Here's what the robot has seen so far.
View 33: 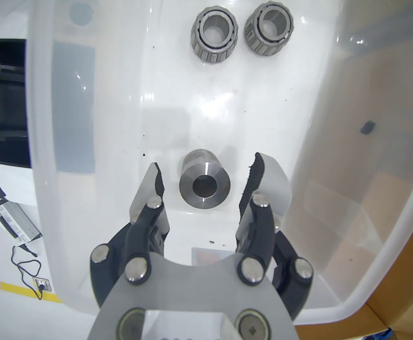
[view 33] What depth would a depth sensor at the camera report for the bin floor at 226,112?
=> 15 centimeters
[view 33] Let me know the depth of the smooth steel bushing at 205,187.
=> 12 centimeters
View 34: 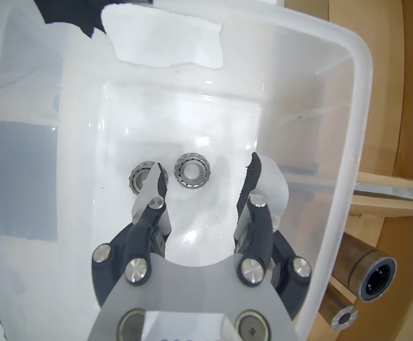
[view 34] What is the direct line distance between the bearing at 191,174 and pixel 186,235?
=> 7 centimeters
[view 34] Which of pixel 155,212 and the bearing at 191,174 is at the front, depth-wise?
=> pixel 155,212
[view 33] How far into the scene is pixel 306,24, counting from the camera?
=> 13 centimeters
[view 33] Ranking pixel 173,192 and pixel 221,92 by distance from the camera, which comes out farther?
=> pixel 173,192
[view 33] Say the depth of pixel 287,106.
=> 15 centimeters
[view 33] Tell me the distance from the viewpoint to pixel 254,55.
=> 13 centimeters
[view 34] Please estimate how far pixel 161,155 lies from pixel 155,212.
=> 9 centimeters
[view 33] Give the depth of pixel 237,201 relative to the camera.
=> 18 centimeters
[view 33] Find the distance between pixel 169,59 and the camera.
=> 13 centimeters
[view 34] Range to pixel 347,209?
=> 8 centimeters
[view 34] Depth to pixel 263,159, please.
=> 10 centimeters
